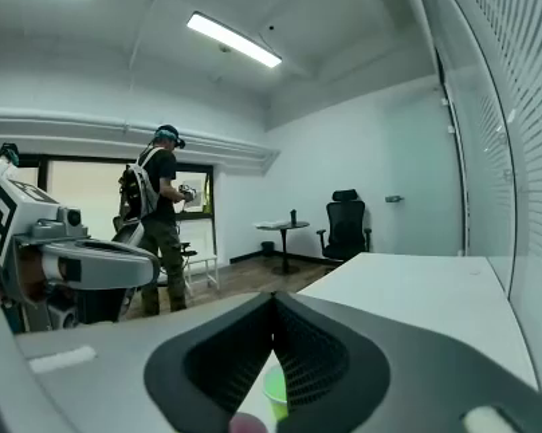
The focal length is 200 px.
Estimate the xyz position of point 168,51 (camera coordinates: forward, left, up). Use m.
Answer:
(2.375, 1.607, 2.491)

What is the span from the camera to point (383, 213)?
2.587 m

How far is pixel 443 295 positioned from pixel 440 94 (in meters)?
2.714

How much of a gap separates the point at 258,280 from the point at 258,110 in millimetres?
3353

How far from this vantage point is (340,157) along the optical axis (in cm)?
297.8

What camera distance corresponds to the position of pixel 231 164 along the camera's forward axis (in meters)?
3.835

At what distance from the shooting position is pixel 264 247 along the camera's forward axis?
4.196 metres

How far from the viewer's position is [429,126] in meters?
1.999

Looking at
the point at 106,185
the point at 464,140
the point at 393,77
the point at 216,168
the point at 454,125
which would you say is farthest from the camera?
the point at 216,168

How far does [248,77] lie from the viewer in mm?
3350

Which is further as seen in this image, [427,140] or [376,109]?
[376,109]

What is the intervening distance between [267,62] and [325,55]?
1385 mm

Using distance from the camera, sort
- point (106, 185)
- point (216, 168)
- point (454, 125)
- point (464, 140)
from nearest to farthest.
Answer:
point (464, 140) < point (454, 125) < point (106, 185) < point (216, 168)

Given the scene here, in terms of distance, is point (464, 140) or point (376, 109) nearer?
point (464, 140)

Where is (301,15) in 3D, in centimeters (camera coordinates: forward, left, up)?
(199.8, -39.5, 270.5)

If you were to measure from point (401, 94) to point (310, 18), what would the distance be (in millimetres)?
1662

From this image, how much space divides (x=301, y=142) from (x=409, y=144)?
184.2 centimetres

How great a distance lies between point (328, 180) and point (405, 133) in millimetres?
1354

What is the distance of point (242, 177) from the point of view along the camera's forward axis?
3995 millimetres

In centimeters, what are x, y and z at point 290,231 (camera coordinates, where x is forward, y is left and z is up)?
(386.7, -36.8, -28.3)

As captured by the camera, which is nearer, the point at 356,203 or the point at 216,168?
the point at 356,203

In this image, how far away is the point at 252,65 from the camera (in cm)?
300.3

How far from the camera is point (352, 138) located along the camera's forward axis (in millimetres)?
2799
